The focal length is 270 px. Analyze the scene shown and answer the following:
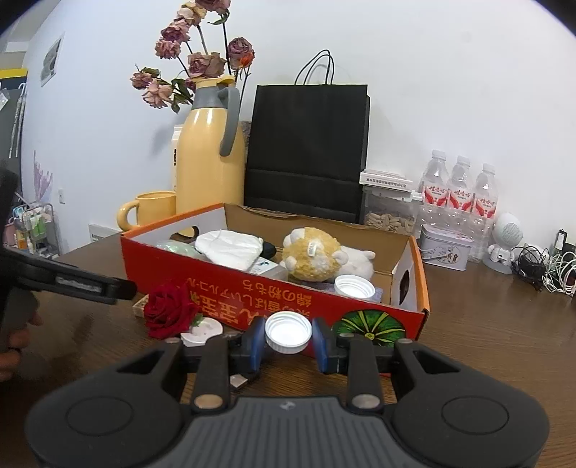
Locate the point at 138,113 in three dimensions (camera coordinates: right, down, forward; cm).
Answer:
(-55.6, -53.9, 76.6)

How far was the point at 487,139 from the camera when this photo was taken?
0.45 meters

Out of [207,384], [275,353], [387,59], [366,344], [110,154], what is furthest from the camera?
[110,154]

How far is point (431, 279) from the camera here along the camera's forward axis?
408 millimetres

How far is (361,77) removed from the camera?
20.21 inches

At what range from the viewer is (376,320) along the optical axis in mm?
187

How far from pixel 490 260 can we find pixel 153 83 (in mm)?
878

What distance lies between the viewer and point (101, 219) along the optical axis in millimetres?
1016

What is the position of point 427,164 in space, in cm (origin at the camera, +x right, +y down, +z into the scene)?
(32.2, -21.8, 53.1)

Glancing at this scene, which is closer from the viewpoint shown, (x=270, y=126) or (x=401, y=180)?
(x=401, y=180)

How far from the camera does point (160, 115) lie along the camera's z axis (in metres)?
0.74

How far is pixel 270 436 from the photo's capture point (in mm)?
45

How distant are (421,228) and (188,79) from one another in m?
0.60

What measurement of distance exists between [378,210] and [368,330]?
353 millimetres

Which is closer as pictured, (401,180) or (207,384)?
(207,384)

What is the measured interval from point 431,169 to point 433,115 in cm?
13.4

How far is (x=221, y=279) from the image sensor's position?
227mm

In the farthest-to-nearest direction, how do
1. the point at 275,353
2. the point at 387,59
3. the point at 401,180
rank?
1. the point at 387,59
2. the point at 401,180
3. the point at 275,353

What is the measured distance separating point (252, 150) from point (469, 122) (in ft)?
1.69

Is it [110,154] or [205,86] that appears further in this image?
[110,154]

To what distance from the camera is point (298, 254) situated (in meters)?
0.27

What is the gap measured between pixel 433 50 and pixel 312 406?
28.70 inches

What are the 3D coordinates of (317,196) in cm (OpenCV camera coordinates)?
(5.9, -12.9, 53.6)
